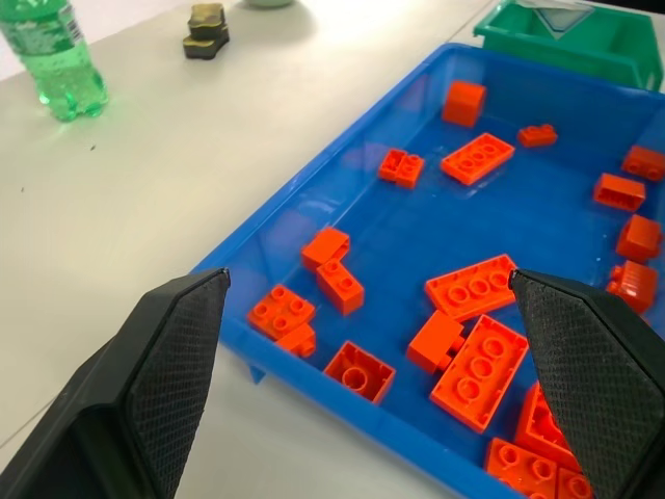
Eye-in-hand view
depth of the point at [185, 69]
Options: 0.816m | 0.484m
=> 0.484m
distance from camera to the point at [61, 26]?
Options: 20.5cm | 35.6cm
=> 35.6cm
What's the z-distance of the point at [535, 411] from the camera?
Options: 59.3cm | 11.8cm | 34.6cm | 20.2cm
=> 20.2cm
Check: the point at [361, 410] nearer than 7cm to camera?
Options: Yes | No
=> No
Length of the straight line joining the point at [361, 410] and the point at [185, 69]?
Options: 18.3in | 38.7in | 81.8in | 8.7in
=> 18.3in
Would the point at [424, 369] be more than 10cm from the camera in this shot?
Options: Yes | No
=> Yes
